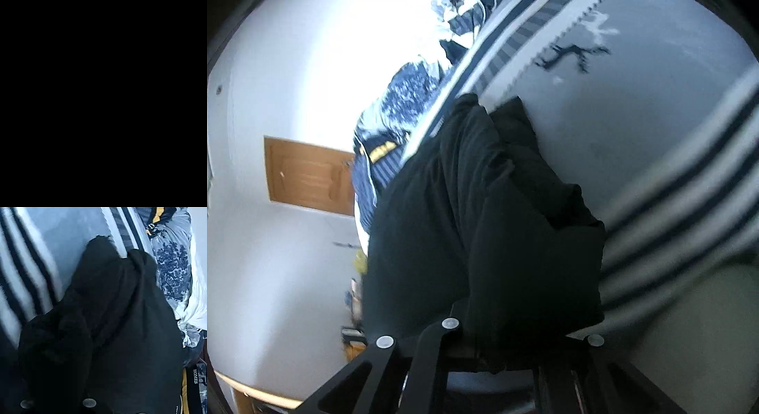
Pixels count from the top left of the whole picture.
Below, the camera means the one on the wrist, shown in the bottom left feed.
**please estimate depth for the spot at (x=96, y=218)
Roughly is fine.**
roughly 11 inches

**Is the spot at (x=192, y=409) nearer the camera than the spot at (x=143, y=233) is?**
no

**From where the camera is, is the spot at (x=188, y=250) the more distant one compared to the spot at (x=14, y=375)?**
yes

**What's the camera's distance to the spot at (x=190, y=313)? Roughly is fine.**
roughly 39 inches

